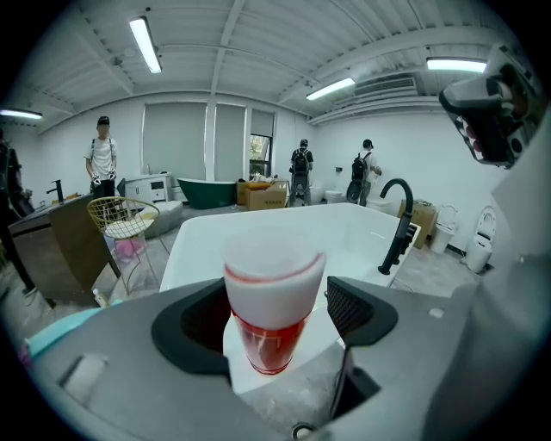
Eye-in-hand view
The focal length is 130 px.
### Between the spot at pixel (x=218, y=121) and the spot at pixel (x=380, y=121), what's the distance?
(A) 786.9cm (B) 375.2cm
(B) 375.2cm

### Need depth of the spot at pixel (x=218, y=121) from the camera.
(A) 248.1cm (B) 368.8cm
(A) 248.1cm

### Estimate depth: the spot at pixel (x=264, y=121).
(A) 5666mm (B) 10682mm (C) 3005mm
(C) 3005mm

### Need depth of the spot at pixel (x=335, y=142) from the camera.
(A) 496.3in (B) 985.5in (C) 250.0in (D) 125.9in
(D) 125.9in

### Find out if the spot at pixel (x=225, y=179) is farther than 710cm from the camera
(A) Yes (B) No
(B) No

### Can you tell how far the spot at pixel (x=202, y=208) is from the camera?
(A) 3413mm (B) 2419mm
(B) 2419mm

